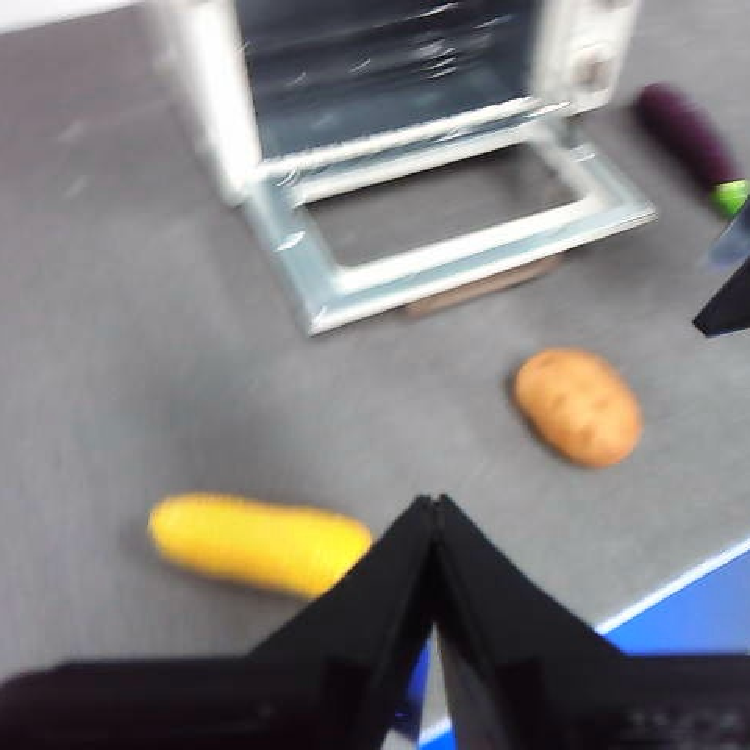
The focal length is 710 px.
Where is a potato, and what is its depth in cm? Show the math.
Pixel: (571, 394)
Endpoints: (540, 352), (621, 459)
Size in pixels = √((621 − 540)² + (459 − 352)²) = 134 px
Real size ≈ 9.4 cm
Distance from the camera = focal length × real size ÷ size in pixels = 710 × 9.4 ÷ 134 = 49.8 cm
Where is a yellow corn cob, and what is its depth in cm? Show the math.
Pixel: (297, 550)
Endpoints: (248, 582), (266, 503)
Size in pixels = √((266 − 248)² + (582 − 503)²) = 81 px
Real size ≈ 4.5 cm
Distance from the camera = focal length × real size ÷ size in pixels = 710 × 4.5 ÷ 81 = 39.4 cm
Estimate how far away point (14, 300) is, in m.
0.532
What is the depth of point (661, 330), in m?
0.550
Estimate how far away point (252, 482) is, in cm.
46.0
